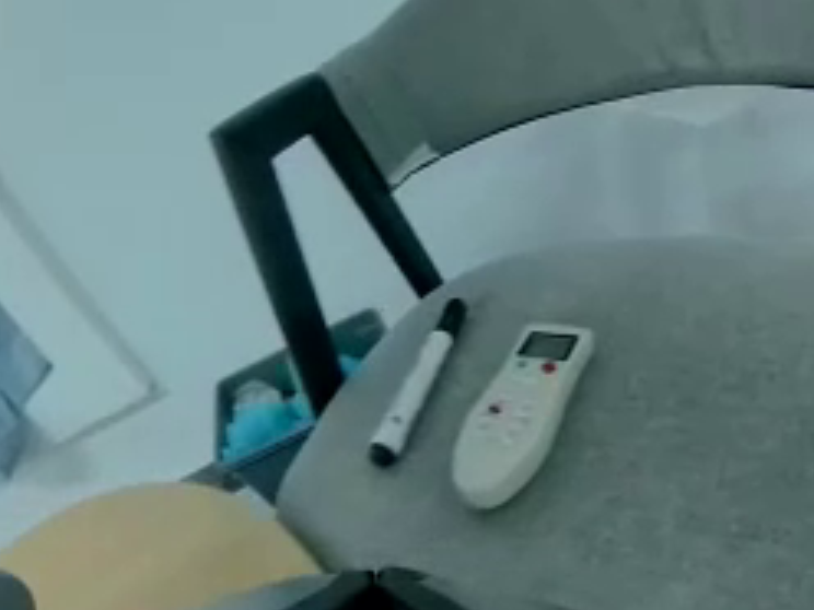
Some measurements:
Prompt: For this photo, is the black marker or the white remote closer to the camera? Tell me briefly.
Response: Pretty sure it's the white remote.

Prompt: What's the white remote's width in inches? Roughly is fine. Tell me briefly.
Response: Somewhere near 2 in.

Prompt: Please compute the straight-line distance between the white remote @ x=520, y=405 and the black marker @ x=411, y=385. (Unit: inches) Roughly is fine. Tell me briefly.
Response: Around 3 in, point to point.

